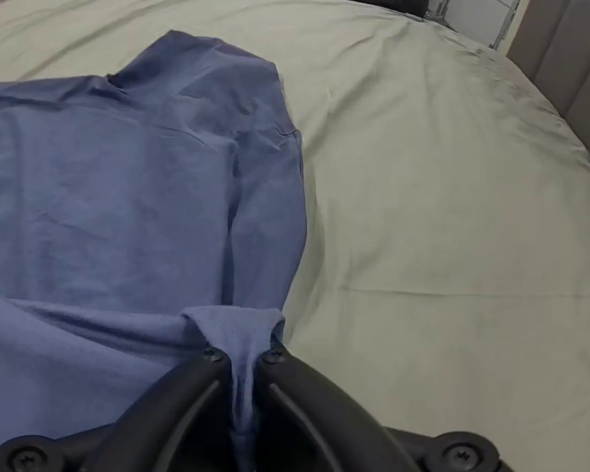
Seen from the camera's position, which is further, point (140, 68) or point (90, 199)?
point (140, 68)

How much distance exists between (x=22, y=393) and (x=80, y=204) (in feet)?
0.432

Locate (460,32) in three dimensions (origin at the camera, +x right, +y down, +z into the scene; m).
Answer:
(1.615, -1.779, 2.146)

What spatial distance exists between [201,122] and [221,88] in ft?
0.163

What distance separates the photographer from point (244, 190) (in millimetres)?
212

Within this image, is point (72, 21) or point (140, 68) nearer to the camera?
point (140, 68)

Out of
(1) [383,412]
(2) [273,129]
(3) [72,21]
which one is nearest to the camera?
(1) [383,412]

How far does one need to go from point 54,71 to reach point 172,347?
37.0 cm

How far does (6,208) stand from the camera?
0.512 feet

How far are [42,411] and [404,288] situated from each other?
225 millimetres

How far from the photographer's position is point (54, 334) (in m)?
0.112

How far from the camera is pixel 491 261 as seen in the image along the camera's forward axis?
236mm

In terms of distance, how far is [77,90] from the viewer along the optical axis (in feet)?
0.760

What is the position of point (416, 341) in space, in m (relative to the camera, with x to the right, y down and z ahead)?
(0.081, 0.069, 0.185)

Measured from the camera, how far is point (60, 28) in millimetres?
329

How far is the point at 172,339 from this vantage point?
13.3 cm

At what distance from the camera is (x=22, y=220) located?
0.156m

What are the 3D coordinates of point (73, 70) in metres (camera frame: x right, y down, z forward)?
(-0.263, -0.200, 0.264)

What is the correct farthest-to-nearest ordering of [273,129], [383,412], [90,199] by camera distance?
1. [273,129]
2. [90,199]
3. [383,412]

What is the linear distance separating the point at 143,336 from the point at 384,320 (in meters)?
0.142

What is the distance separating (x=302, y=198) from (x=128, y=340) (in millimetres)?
145

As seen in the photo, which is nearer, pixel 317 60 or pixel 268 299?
pixel 268 299

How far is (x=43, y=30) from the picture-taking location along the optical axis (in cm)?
32.2
